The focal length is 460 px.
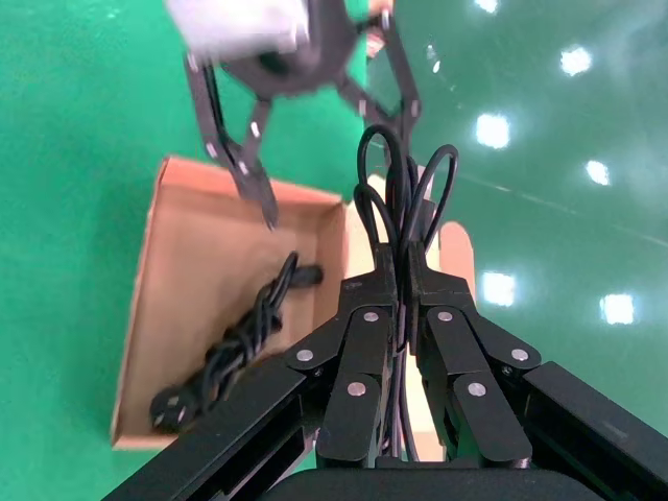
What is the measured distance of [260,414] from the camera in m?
0.087

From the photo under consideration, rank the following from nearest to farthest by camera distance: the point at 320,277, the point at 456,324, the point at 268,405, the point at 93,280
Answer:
the point at 268,405 → the point at 456,324 → the point at 93,280 → the point at 320,277

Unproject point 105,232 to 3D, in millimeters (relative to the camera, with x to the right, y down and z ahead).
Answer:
(-199, -16, 416)

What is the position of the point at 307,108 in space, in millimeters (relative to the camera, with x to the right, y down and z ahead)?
(-30, -169, 546)

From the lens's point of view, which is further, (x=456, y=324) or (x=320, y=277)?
(x=320, y=277)

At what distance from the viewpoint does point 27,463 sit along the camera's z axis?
35.0 centimetres

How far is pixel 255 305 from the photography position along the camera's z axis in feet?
1.446

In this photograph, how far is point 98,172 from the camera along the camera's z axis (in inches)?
16.79

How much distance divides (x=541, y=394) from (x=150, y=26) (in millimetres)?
527

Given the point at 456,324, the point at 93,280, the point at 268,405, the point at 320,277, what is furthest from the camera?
the point at 320,277

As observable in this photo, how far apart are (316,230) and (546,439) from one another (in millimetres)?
426

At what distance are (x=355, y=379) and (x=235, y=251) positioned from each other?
15.10 inches

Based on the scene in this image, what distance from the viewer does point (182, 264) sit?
436mm

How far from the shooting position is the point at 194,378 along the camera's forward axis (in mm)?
412

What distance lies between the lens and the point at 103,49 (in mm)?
458

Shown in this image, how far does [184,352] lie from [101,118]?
0.752 ft

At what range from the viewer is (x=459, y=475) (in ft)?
0.220

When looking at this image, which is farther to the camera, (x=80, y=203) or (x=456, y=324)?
(x=80, y=203)

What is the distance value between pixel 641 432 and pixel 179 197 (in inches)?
17.04

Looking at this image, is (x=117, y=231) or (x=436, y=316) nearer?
(x=436, y=316)

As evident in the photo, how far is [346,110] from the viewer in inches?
22.50

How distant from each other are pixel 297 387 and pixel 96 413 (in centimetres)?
35.0

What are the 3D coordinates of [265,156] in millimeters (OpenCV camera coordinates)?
(-73, -103, 504)
